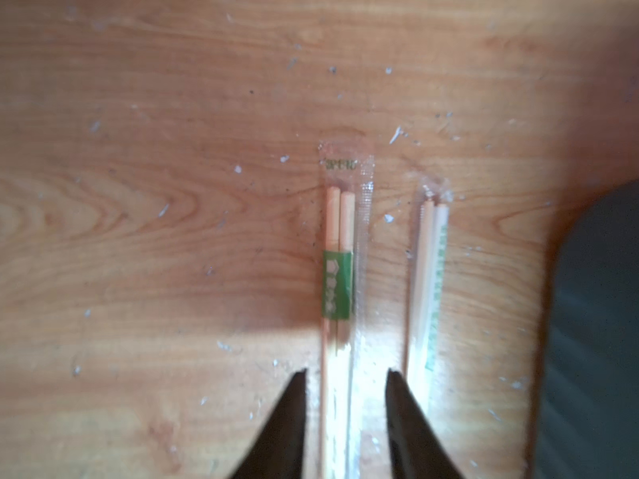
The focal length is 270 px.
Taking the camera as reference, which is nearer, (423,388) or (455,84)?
(455,84)

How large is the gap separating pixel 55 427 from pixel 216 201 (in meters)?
0.129

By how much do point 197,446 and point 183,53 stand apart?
173 mm

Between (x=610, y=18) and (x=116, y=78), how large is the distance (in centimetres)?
21.3

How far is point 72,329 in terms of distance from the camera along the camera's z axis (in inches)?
5.24

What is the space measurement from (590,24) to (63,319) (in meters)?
0.265

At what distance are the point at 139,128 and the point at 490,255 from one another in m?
0.167

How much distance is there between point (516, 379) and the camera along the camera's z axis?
13.6 cm

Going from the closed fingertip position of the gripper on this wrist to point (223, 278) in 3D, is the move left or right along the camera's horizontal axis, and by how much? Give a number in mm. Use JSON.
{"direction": "left", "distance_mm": 52}

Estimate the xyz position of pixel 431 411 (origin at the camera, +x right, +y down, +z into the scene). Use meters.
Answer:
(0.060, 0.085, 0.139)

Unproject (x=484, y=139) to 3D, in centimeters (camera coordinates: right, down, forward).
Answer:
(7.5, -4.3, 11.5)

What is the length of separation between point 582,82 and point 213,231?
17.7cm

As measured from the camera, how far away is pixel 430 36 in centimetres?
10.9

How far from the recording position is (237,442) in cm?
14.5

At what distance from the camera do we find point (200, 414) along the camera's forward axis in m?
0.141

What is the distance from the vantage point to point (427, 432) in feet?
0.218

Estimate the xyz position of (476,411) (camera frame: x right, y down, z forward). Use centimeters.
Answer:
(8.4, 8.6, 13.9)

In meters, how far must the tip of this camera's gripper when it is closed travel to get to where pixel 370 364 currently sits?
0.048

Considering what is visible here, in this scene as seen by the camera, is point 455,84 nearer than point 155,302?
Yes

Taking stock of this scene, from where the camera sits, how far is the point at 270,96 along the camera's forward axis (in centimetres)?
11.5

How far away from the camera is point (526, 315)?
0.129 metres

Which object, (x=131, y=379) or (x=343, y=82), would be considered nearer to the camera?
(x=343, y=82)

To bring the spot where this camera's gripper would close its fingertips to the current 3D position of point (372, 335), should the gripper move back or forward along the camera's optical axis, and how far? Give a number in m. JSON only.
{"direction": "forward", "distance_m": 0.039}

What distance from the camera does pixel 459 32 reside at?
0.108 meters

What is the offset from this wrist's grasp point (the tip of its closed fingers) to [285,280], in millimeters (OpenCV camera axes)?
(-24, -30, 36)
